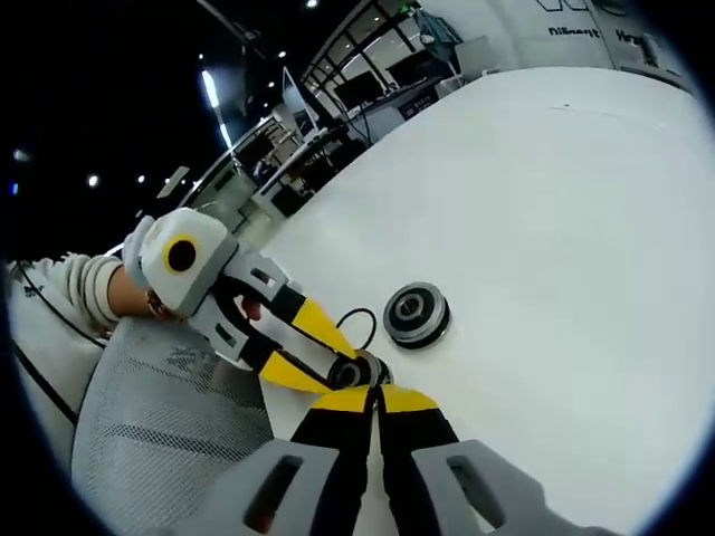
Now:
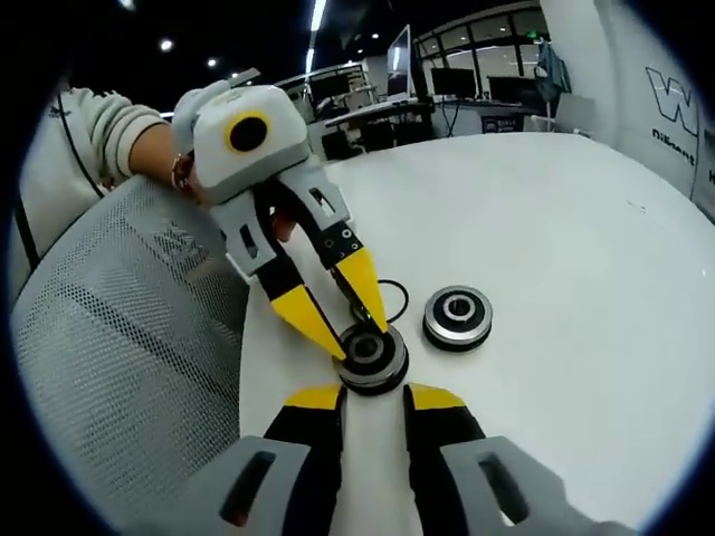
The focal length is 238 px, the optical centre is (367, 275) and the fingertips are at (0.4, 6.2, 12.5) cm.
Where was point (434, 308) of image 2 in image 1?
[390, 318]
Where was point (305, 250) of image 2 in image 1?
[274, 320]
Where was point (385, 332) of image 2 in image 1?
[357, 357]
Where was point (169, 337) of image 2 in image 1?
[208, 435]
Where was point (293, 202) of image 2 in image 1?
[243, 289]
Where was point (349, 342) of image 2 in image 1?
[335, 378]
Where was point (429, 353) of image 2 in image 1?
[405, 356]
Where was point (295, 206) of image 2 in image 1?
[247, 289]
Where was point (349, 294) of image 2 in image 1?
[316, 341]
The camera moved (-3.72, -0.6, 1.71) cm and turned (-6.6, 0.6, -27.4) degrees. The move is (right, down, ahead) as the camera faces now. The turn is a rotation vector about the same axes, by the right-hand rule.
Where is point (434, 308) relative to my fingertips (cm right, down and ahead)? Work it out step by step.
In image 1: (390, 318)
Lens distortion: small
Without the rotation = (390, 318) rotated by (6.6, -0.6, 27.4) degrees = (372, 296)
Shift in x = 372 - 434 = -62 px
Pixels from centre = 372 - 367 = 5 px
Depth = (focal length * move right - pixels from centre * move ahead) / shift = (238 * (-3.72) - 5 * 1.71) / (-62) = (-885.36 - 8.55) / (-62) = -893.91 / (-62) = 14.4 cm
Right of the camera ≈ 4.2 cm
Down from the camera ≈ 2.1 cm
From the fingertips = (right, down, depth) - fingertips = (4.2, 2.1, 14.4) - (0.4, 6.2, 12.5) = (3.8, -4.1, 1.9) cm
Between the fingers? no
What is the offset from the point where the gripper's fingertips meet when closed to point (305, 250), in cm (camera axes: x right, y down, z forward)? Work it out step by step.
In image 1: (274, 320)
Lens distortion: too large to triangulate
Estimated depth ≈ 25.3 cm
Right of the camera ≈ -6.8 cm
Down from the camera ≈ -2.7 cm
From the fingertips = (right, down, depth) - fingertips = (-6.8, -2.7, 25.3) - (0.4, 6.2, 12.5) = (-7.2, -8.9, 12.8) cm
Between the fingers? no
